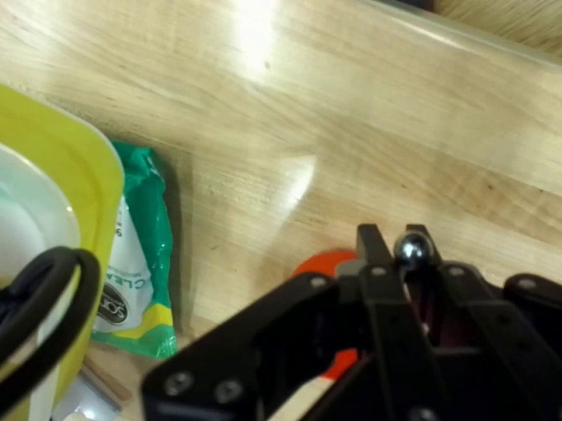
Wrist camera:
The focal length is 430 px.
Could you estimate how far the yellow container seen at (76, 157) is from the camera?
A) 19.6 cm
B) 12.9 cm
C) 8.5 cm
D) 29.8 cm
A
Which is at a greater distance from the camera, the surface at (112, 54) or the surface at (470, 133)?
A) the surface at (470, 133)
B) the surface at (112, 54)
B
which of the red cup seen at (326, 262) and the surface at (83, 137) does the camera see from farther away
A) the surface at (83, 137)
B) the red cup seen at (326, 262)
B
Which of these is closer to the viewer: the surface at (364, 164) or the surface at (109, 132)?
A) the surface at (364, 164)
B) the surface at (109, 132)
A
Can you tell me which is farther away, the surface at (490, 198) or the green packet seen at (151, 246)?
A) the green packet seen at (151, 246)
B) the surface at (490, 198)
A
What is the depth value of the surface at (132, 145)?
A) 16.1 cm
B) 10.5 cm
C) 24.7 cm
C
